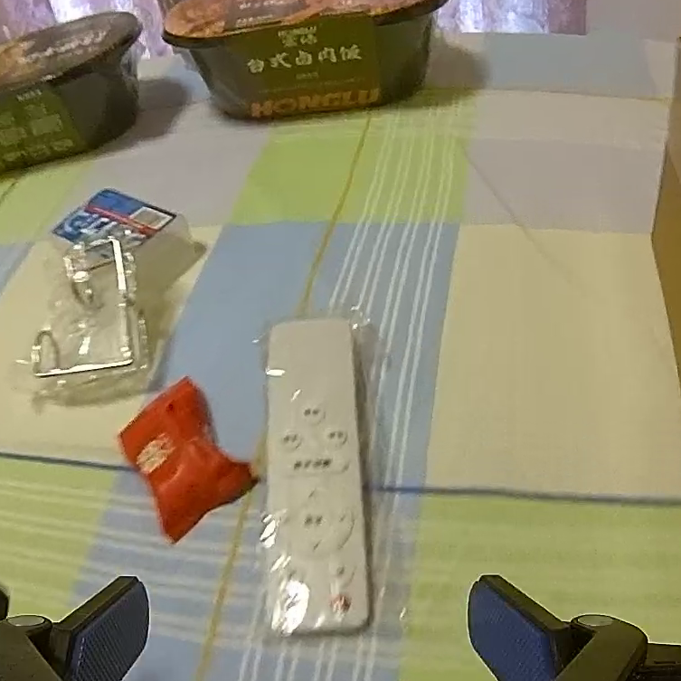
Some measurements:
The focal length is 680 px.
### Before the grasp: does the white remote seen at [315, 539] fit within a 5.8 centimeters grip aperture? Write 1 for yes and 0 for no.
1

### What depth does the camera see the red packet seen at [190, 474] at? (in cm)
28.9

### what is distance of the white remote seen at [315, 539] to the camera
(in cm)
26.2

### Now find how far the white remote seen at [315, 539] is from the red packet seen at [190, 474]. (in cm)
6.4

